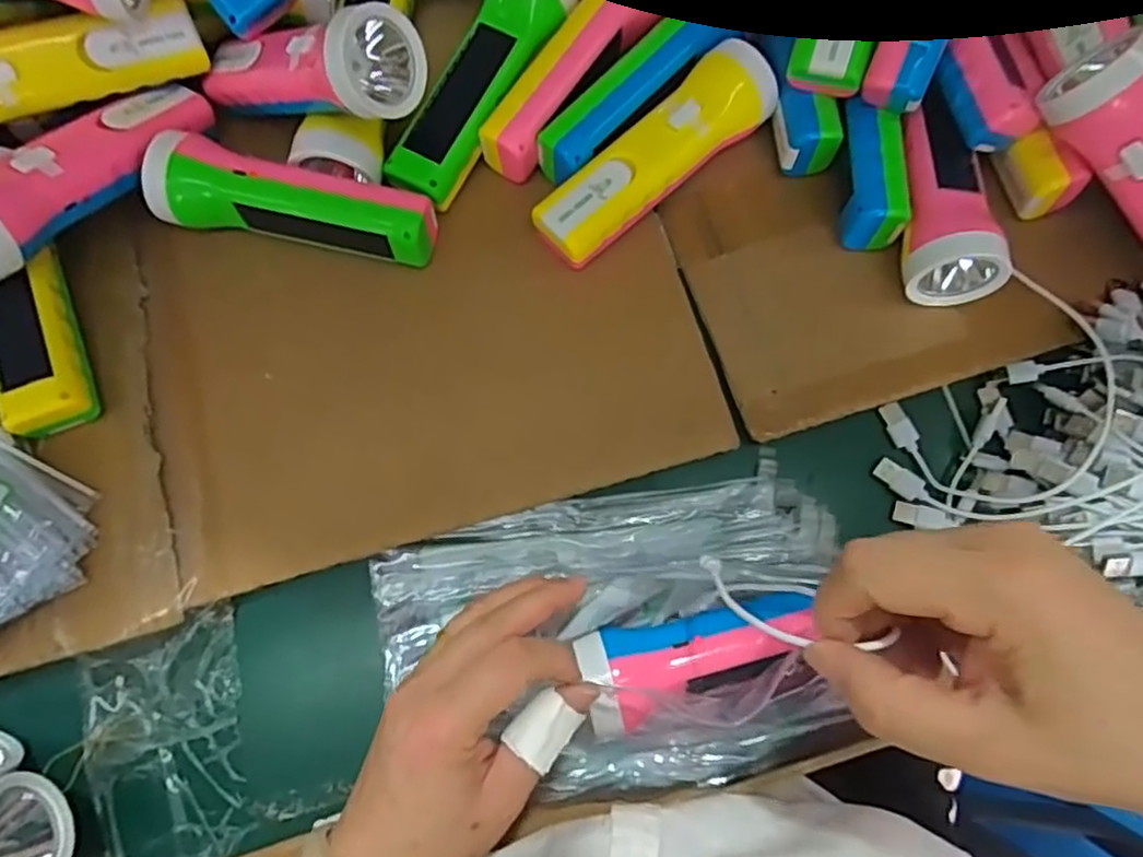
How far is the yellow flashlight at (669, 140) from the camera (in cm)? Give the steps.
Opposite edges: (554, 249), (766, 59)
Physical size ≈ 17.3 cm
Size in pixels = sqrt((766 - 554)^2 + (249 - 59)^2) = 285 px
Focal length ≈ 720 px
Depth = focal length * physical size / size in pixels = 720 * 17.3 / 285 = 43.7 cm
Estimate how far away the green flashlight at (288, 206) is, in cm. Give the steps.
Opposite edges: (142, 168), (436, 243)
Physical size ≈ 18.1 cm
Size in pixels = sqrt((436 - 142)^2 + (243 - 168)^2) = 303 px
Depth = focal length * physical size / size in pixels = 720 * 18.1 / 303 = 43.0 cm
